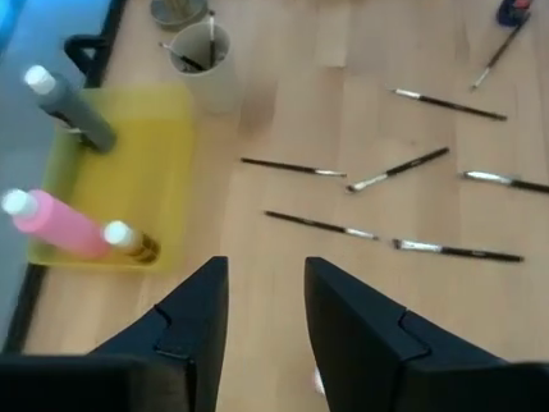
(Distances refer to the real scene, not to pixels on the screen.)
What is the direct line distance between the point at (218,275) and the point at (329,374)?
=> 3.1 cm.
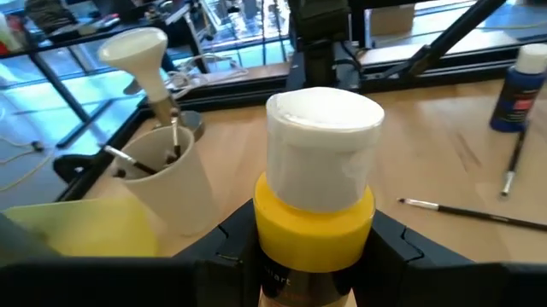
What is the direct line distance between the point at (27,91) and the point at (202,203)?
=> 444.9 cm.
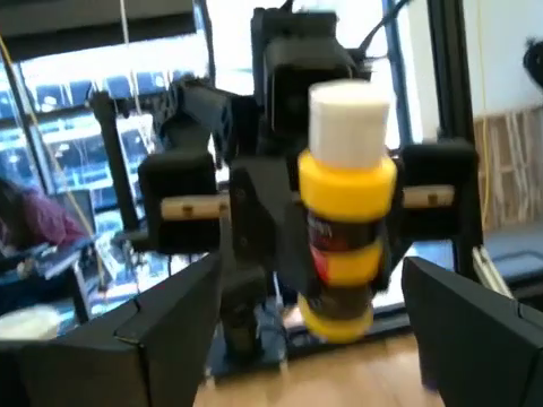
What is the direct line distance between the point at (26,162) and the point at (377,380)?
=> 336.2 cm.
